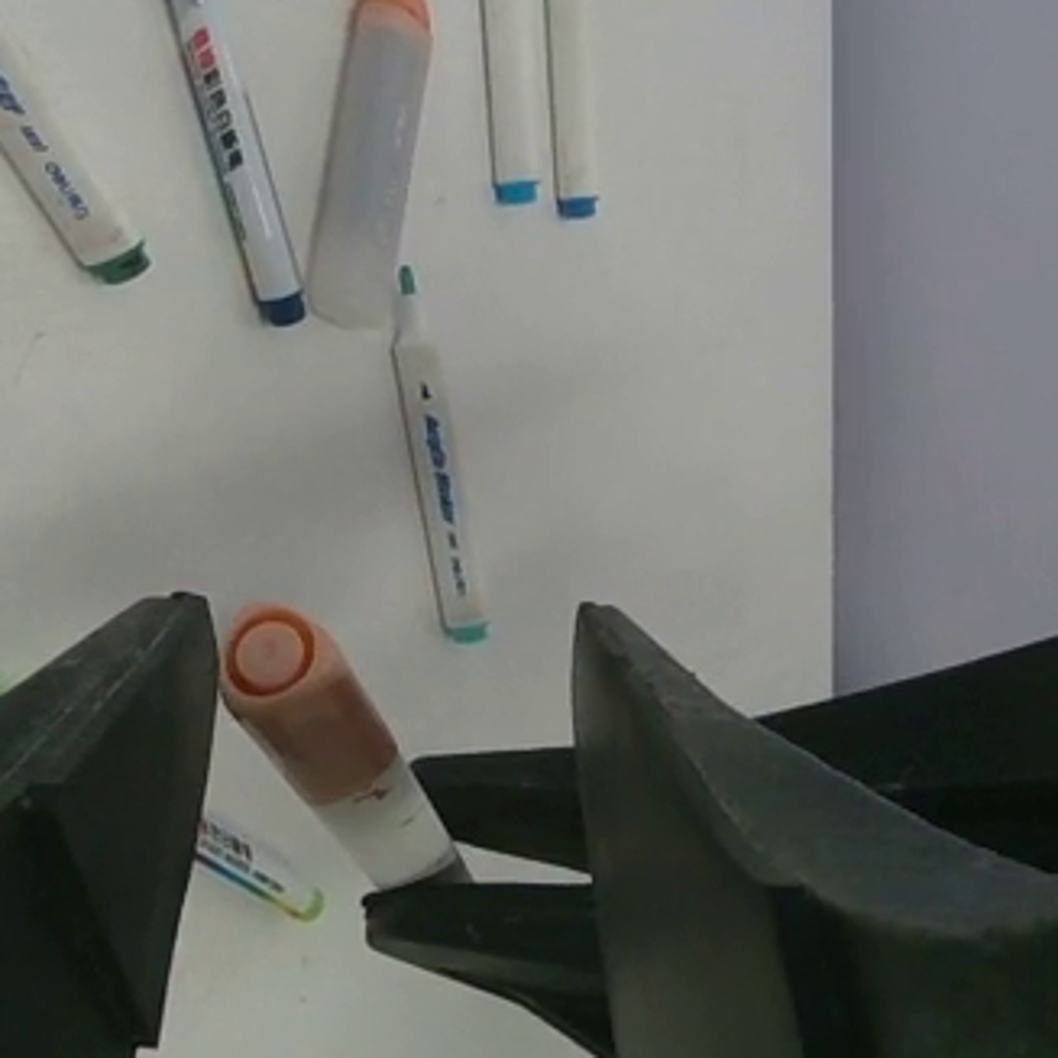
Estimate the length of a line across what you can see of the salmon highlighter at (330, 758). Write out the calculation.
Actual size ≈ 1.2 cm
Endpoints: (292, 785), (383, 724)
Size in the image = sqrt((383 - 292)^2 + (785 - 724)^2) = 110 px
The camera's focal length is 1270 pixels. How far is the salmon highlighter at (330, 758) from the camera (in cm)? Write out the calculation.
Distance from the camera = focal length * actual size / size in the image = 1270 * 1.2 / 110 = 13.9 cm
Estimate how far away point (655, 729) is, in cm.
10.0
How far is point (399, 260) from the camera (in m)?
0.34
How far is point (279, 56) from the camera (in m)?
0.29
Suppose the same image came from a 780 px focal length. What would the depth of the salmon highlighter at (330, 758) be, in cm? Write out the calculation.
Distance from the camera = focal length * actual size / size in the image = 780 * 1.2 / 110 = 8.5 cm
